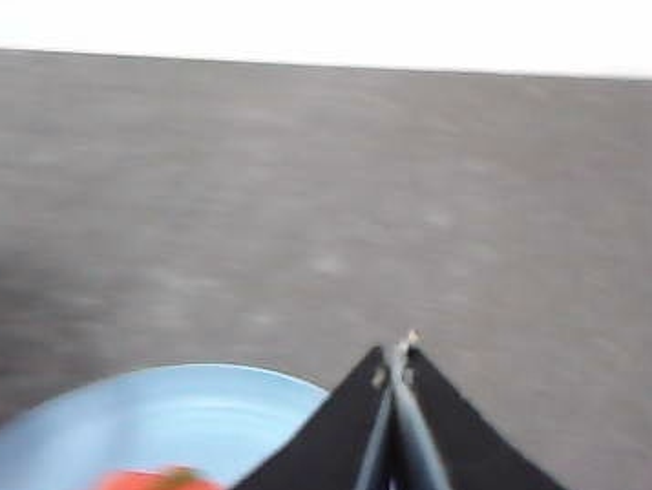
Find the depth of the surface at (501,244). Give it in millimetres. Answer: 525 mm
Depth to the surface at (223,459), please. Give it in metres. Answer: 0.393 m
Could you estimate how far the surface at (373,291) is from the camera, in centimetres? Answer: 49.5 cm
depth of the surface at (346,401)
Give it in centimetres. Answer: 10.7 cm
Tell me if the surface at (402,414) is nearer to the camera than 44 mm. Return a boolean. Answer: False
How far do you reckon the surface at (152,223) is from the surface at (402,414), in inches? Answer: 19.2 in
